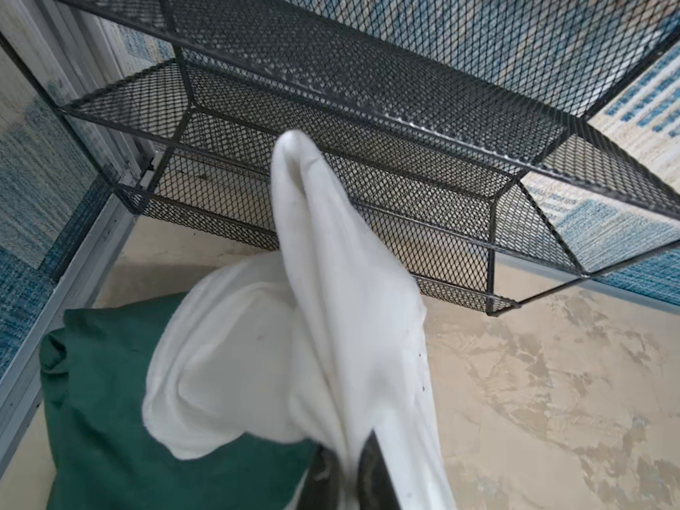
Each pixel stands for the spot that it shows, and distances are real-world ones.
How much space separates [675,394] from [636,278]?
138 millimetres

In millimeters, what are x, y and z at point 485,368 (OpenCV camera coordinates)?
(161, 117, 364)

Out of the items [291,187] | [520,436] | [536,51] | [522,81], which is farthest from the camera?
[520,436]

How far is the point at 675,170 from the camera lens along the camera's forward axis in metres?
0.305

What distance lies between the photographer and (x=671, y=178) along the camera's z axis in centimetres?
31.4

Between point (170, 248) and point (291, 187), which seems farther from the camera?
point (170, 248)

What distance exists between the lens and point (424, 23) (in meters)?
0.245

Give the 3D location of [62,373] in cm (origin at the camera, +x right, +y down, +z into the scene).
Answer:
(-22.1, 8.8, 27.0)

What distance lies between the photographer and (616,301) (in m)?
0.432

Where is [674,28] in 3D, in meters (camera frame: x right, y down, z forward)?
(0.220, -0.139, 0.212)

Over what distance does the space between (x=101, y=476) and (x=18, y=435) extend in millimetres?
93

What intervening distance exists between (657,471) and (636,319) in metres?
0.164

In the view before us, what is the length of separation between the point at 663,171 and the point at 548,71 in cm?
16.7

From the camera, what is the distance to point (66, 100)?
31.7 centimetres

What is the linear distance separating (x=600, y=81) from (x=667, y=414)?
373mm

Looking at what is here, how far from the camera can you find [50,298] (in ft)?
1.172

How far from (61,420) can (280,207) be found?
0.915ft

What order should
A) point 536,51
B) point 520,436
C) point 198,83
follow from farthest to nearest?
point 520,436, point 198,83, point 536,51

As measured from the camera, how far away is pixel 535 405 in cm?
35.7

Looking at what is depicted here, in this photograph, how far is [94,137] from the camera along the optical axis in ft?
1.205

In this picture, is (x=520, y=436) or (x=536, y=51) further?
(x=520, y=436)

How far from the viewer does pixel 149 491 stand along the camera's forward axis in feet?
0.824

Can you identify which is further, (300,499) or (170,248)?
(170,248)
